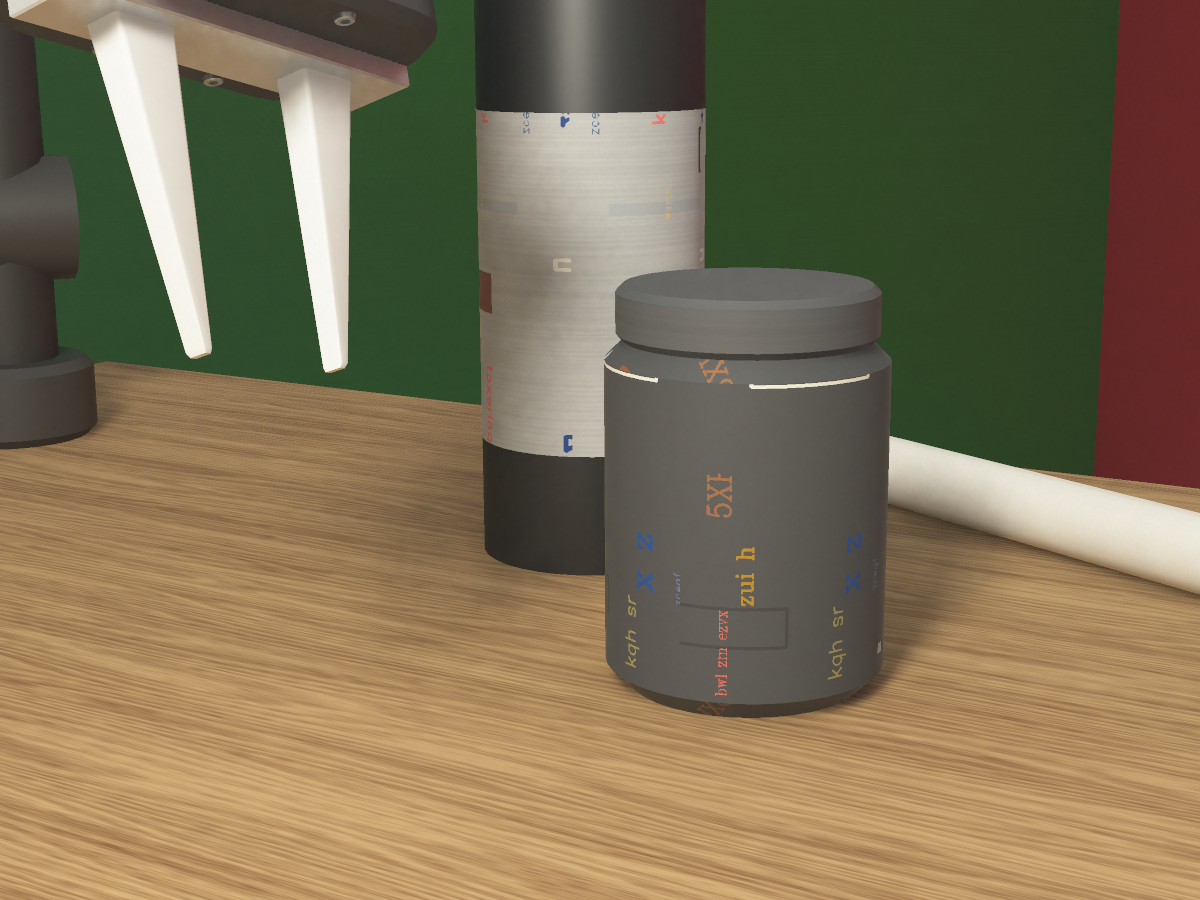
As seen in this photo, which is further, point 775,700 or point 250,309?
point 250,309

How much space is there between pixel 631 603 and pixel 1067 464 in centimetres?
347.9

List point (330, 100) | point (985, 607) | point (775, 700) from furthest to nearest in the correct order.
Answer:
point (985, 607), point (775, 700), point (330, 100)

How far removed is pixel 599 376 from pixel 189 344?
0.222 m

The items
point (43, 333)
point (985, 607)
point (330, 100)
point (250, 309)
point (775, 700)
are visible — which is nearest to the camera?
point (330, 100)

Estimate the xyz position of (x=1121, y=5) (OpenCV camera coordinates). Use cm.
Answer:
(103.2, -87.9, 366.0)

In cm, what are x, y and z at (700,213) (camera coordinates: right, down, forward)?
(3.3, -7.8, 60.9)

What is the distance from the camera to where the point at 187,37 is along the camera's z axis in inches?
15.96

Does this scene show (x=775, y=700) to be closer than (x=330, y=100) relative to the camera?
No

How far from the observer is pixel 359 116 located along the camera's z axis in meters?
2.906

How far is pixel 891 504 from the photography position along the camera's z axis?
2.272 feet

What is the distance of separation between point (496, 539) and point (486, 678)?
0.118 meters

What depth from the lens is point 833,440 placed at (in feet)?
1.527

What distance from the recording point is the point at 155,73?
1.285 feet

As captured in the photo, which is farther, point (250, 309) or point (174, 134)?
point (250, 309)

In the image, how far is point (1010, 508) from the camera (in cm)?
63.1

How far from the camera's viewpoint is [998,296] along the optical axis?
3.648 meters

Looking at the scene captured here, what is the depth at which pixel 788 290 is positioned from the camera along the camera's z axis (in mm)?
475

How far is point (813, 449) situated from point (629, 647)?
0.074 metres

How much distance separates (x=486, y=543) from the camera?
63.7 centimetres

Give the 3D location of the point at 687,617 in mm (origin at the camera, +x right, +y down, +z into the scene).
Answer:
(22, 43, 474)

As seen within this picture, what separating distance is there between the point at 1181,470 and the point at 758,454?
3.392 metres

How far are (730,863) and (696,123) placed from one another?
0.916 ft
